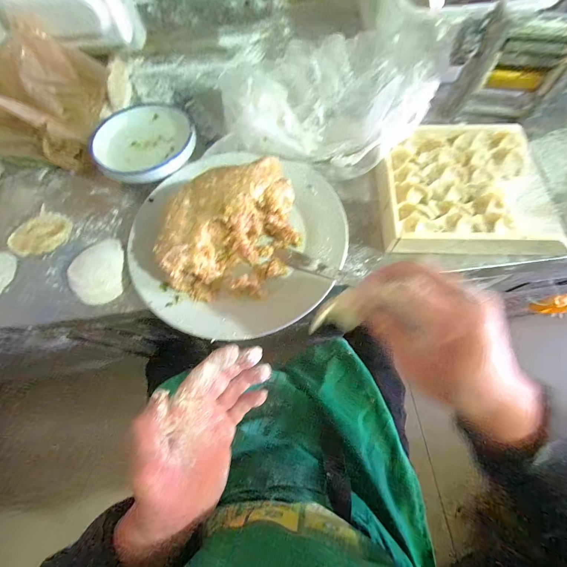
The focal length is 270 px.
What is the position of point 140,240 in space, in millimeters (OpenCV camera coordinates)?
(-193, -58, 361)

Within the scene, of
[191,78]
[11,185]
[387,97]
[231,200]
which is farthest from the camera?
[191,78]

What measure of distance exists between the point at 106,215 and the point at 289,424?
1.513ft

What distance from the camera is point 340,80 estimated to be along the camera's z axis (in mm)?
426

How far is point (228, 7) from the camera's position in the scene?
461 millimetres

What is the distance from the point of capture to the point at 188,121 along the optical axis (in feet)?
1.421

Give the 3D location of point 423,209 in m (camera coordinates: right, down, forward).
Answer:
(0.196, -0.104, 0.372)

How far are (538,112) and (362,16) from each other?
1.300ft

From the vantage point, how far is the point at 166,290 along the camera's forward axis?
1.115 ft

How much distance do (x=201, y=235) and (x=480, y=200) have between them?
1.231 ft

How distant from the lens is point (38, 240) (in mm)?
393

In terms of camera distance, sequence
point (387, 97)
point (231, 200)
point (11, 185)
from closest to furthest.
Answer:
1. point (231, 200)
2. point (387, 97)
3. point (11, 185)

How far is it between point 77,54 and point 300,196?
1.399ft

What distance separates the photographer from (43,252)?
0.386 m

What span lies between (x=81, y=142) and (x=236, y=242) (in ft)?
1.146

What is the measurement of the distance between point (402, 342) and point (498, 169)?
36.4 centimetres

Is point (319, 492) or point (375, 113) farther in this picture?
point (375, 113)

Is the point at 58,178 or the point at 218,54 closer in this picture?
the point at 58,178

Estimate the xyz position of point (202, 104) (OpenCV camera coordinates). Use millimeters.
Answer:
(-150, -330, 493)

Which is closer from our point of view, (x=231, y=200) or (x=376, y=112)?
(x=231, y=200)

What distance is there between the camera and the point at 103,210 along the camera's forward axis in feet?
1.382

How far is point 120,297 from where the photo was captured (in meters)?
0.359

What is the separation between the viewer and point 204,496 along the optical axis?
233 millimetres
